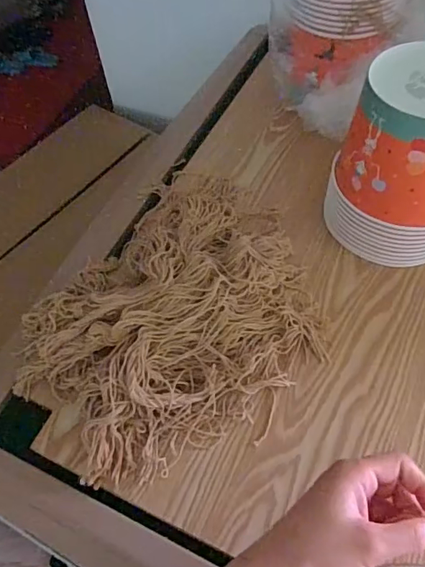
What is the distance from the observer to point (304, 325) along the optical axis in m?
0.53

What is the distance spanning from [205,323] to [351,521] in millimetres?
255

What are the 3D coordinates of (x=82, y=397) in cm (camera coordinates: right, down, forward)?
(-13.6, 11.9, 50.8)

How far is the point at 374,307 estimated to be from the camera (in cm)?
56.2

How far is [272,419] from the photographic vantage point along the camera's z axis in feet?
1.63

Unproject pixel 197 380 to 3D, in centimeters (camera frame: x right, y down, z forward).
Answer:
(-1.5, 10.2, 51.1)

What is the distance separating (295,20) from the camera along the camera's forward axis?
26.31 inches

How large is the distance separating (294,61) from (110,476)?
0.61 meters

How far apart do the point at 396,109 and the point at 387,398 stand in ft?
0.95

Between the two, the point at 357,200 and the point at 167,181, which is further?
the point at 167,181

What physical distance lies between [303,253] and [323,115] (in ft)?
0.75

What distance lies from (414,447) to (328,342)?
5.22 inches

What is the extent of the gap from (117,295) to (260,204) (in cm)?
24.2

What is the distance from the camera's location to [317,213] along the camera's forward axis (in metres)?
0.64

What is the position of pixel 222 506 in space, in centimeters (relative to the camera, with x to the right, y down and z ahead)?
(1.0, 21.0, 46.0)

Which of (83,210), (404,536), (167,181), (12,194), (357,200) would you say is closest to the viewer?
(404,536)

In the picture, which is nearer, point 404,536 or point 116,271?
point 404,536

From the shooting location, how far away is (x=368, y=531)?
0.29m

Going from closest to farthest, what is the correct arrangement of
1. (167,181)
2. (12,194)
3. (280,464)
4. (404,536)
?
(404,536), (280,464), (167,181), (12,194)

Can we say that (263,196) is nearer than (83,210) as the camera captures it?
Yes

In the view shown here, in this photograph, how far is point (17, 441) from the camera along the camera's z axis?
1.666 ft

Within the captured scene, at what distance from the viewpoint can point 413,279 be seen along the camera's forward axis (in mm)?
577

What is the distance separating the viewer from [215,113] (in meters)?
0.79
